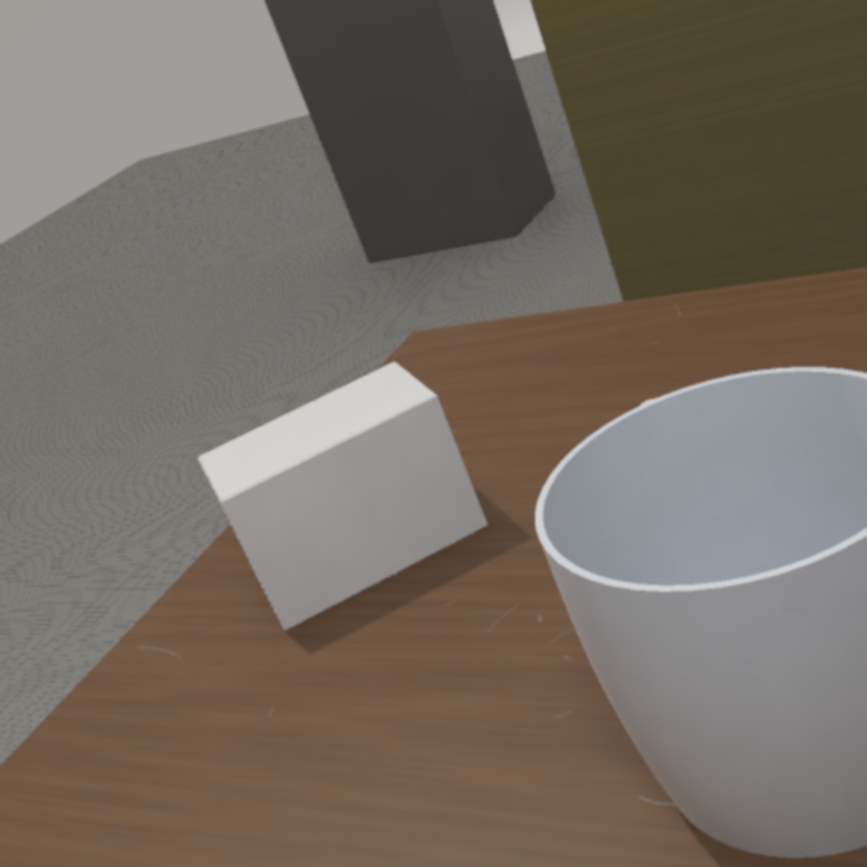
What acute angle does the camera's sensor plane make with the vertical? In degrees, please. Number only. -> 24
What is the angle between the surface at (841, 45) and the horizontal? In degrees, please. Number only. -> 90
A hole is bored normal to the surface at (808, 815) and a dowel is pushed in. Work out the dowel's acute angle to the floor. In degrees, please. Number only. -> 10
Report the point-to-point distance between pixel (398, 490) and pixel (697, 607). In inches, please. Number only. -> 7.6
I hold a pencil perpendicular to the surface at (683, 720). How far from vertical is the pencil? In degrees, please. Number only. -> 86
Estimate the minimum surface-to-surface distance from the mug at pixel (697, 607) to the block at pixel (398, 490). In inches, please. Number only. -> 3.5
